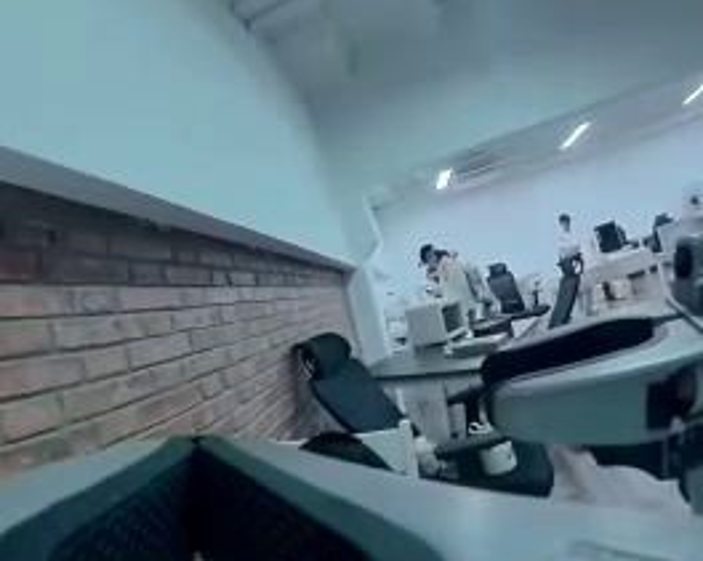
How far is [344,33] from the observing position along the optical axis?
10.027 ft

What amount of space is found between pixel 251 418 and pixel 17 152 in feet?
3.195

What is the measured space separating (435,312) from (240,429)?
178.9 cm

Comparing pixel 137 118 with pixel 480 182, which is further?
pixel 480 182

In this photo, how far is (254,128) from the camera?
58.63 inches

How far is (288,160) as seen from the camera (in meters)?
1.956

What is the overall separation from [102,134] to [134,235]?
28.6cm

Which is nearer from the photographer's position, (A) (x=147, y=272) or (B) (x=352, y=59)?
(A) (x=147, y=272)

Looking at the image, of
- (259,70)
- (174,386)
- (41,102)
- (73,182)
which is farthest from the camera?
(259,70)

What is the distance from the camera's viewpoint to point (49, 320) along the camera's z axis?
1.628ft

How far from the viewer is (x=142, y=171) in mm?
634

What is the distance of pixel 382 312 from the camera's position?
11.427 feet

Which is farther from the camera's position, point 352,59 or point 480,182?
point 480,182

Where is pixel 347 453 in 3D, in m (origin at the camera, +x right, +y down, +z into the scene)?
(0.007, 0.357, 0.841)

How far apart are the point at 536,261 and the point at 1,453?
6215mm

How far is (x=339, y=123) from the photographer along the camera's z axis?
341.6 cm

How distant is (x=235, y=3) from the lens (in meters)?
1.821

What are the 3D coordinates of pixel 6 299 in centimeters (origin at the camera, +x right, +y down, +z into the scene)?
(-47.1, 3.6, 42.2)

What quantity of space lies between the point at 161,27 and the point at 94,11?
0.329 meters

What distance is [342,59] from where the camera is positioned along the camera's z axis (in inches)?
122.61

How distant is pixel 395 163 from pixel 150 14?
2.722 meters

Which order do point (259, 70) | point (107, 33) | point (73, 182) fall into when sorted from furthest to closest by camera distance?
point (259, 70), point (107, 33), point (73, 182)

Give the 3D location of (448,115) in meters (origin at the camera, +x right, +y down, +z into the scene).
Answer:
(0.861, -1.332, 3.390)
